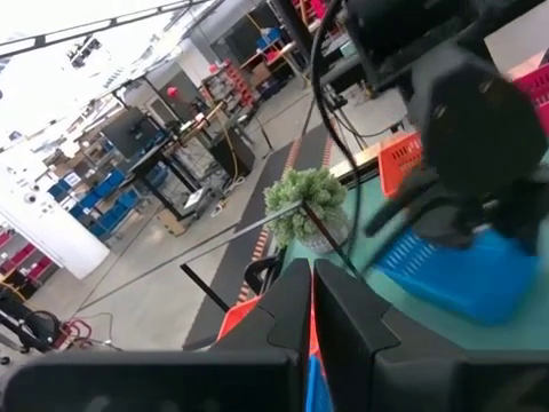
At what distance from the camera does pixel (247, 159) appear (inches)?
About 169.7 in

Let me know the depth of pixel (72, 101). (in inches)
About 181.3 in

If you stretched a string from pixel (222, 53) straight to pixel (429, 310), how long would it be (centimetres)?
About 518.6 cm

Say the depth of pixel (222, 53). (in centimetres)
About 503.1 cm

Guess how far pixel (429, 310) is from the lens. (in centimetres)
About 41.1 cm

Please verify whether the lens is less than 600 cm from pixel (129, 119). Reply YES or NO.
YES

